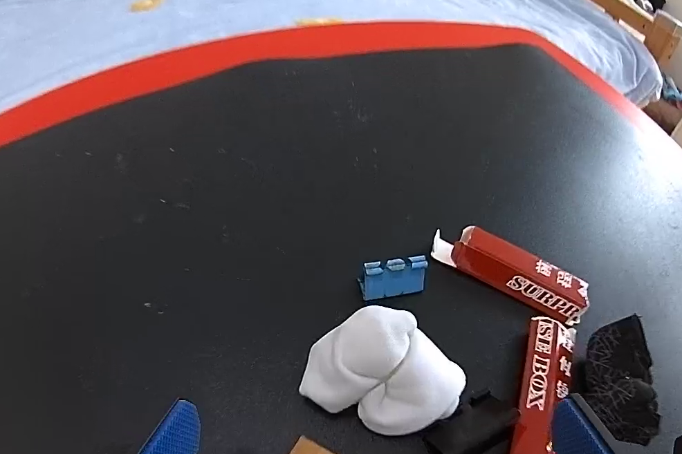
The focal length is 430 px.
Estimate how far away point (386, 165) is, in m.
0.27
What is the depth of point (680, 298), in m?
0.25
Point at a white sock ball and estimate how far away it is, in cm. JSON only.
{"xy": [384, 370], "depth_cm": 15.5}
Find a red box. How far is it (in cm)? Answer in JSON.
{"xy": [516, 276], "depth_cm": 22.2}
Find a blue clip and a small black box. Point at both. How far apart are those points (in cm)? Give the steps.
Blue clip: pixel (395, 276), depth ~ 20.8 cm
Small black box: pixel (471, 432), depth ~ 17.0 cm
Difference in the image plane ~ 7.3 cm
Depth difference = 20.8 - 17.0 = 3.8 cm
Total distance = sqrt(difference in the image plane**2 + depth difference**2) = sqrt(7.3**2 + 3.8**2) = 8.2 cm
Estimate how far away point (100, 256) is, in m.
0.20
